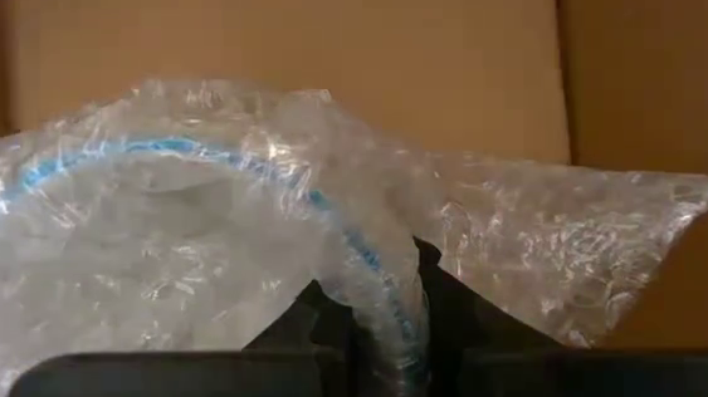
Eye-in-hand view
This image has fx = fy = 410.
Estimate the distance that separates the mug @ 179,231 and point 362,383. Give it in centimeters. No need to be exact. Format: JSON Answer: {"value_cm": 5}
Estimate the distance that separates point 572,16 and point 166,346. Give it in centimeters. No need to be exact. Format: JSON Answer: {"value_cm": 22}
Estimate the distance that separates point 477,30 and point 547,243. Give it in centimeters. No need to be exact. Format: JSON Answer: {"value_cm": 11}
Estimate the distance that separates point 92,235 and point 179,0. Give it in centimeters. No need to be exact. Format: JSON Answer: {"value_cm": 15}
